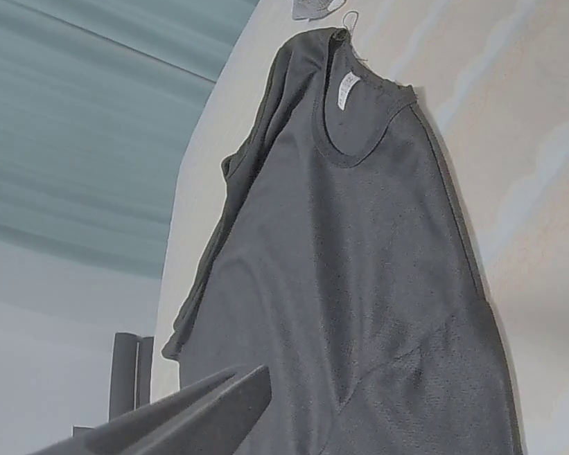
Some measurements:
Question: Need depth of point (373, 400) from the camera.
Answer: I'd say 17.4 cm.

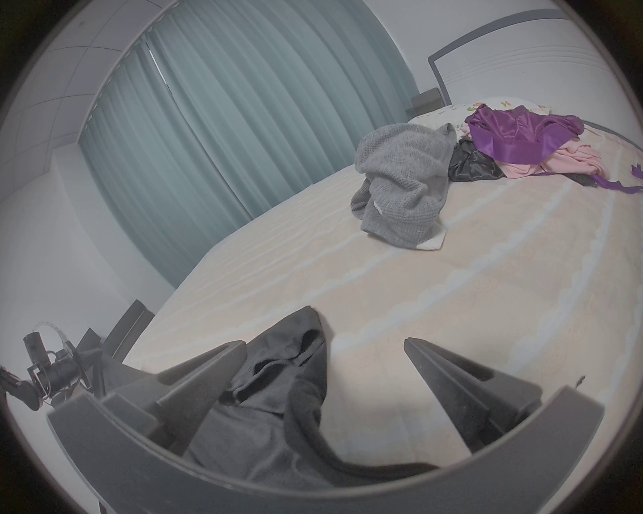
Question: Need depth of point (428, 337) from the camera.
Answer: I'd say 10.4 cm.

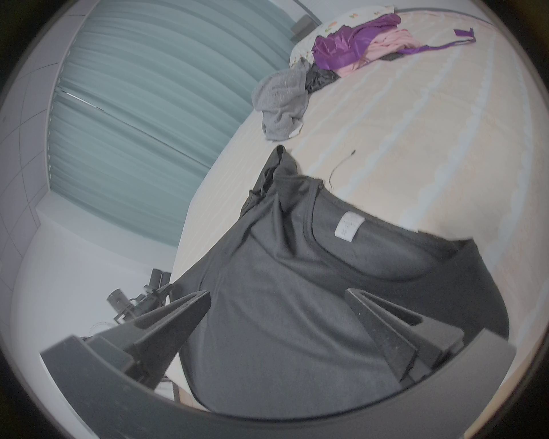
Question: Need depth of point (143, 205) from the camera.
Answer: I'd say 157.0 cm.

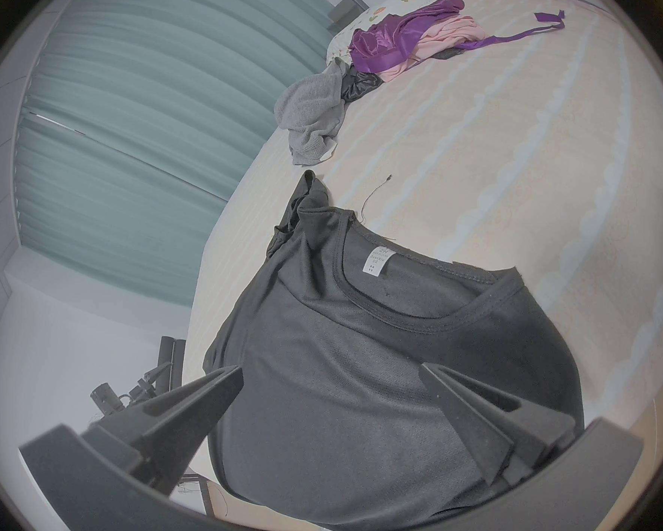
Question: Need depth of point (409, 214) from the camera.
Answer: I'd say 17.6 cm.

